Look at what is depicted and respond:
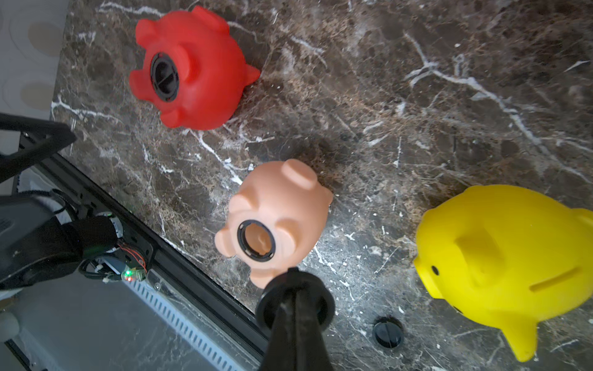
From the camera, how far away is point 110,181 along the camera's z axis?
39.0 centimetres

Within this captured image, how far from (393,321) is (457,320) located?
0.072 meters

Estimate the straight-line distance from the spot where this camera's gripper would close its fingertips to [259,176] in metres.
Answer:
0.127

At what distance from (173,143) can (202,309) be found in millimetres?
266

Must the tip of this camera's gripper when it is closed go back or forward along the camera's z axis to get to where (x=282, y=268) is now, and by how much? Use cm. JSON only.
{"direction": "forward", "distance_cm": 11.0}

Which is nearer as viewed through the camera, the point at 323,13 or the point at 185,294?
the point at 323,13

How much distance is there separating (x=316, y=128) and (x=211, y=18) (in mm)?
154

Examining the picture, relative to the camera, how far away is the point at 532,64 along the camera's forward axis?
8.04 inches

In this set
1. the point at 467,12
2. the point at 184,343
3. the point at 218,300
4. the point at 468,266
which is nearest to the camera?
the point at 468,266

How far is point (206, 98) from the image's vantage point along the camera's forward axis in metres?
0.218

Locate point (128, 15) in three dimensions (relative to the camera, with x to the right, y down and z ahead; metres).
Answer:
(-0.272, -0.256, 0.337)

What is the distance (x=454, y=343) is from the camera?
0.251 meters

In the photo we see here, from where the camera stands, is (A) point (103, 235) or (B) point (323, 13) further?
(A) point (103, 235)

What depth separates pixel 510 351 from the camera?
0.235 m

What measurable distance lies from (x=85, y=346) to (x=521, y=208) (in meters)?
0.774

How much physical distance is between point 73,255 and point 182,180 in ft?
0.603

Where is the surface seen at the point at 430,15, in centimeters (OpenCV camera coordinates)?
(14.6, -17.0, 22.3)

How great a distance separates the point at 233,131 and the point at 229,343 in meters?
0.319

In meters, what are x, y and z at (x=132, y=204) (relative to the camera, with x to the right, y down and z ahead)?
(-0.300, 0.035, 0.380)

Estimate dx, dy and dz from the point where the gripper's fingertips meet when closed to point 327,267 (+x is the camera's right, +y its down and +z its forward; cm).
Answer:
(4.4, 5.6, 19.1)

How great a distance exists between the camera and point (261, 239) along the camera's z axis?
211mm

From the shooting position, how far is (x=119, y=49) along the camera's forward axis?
34.9 cm

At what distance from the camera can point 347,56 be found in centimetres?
25.1

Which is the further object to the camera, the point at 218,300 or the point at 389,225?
the point at 218,300

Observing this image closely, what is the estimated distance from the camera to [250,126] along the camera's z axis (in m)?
0.296

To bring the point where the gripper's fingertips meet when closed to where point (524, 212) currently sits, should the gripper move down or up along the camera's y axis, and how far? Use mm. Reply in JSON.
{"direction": "up", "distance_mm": 31}

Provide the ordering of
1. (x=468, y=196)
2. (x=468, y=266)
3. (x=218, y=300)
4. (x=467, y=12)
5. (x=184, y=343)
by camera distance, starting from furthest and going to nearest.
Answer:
(x=184, y=343), (x=218, y=300), (x=467, y=12), (x=468, y=196), (x=468, y=266)
